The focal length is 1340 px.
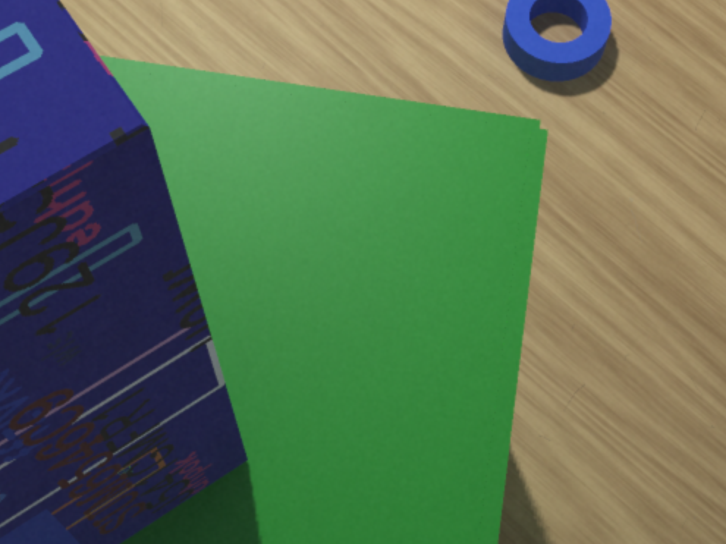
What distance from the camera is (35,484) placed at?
29.8 cm

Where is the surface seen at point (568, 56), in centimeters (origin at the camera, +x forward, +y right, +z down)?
(71.1, 11.0, -11.5)

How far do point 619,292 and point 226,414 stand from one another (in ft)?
1.25

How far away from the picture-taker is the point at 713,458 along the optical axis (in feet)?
2.12

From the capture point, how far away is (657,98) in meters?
0.72

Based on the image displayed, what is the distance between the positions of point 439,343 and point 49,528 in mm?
129

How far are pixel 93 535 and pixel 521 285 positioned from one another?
0.478ft

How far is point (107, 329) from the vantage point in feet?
0.83

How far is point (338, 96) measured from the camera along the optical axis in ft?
1.42

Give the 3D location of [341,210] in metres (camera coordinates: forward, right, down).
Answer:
(0.416, -0.007, -0.019)

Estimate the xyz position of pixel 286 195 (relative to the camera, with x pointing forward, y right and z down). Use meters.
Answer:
(0.418, -0.024, -0.024)

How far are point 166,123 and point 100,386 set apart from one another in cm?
16.9

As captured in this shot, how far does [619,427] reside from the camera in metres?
0.65

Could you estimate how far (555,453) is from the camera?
2.121ft

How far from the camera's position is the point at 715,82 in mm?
728

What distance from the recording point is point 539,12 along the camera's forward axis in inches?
29.18
